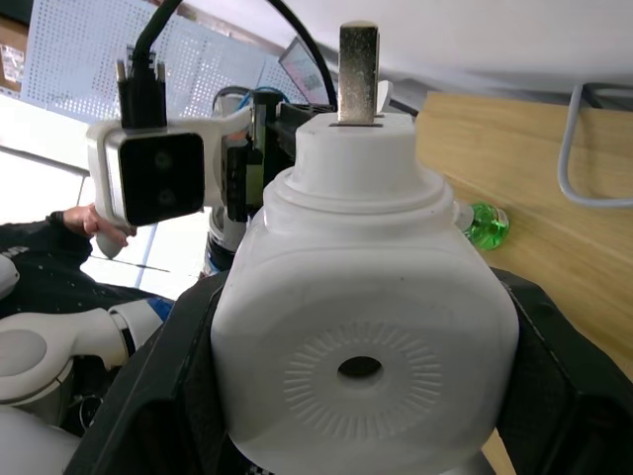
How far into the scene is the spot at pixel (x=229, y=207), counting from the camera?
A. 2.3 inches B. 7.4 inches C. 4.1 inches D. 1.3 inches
B
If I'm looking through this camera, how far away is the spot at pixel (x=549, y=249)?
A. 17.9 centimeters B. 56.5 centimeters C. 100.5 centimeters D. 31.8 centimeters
D
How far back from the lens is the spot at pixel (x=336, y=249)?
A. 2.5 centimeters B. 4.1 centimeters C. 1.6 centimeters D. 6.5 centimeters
D
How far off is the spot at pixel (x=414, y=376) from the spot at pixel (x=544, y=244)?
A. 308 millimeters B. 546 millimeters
A
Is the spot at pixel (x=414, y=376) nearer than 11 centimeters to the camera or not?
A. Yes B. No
A
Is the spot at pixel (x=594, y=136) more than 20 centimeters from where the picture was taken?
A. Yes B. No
A
